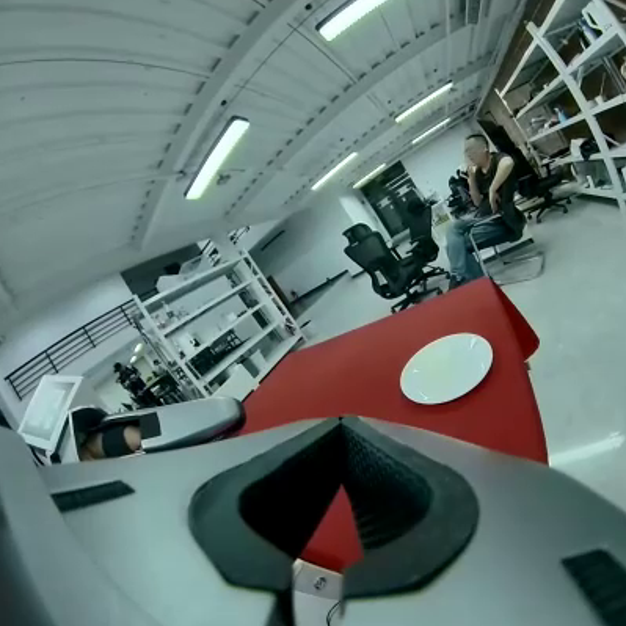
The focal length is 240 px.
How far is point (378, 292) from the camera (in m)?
2.198
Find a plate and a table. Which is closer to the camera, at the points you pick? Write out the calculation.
Plate: at (449, 366), depth: about 30.4 cm
Table: at (355, 372), depth: about 45.7 cm
Compare the depths: 30.4 < 45.7
Closer to the camera: plate
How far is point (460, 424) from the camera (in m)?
0.216
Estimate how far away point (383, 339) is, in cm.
51.7
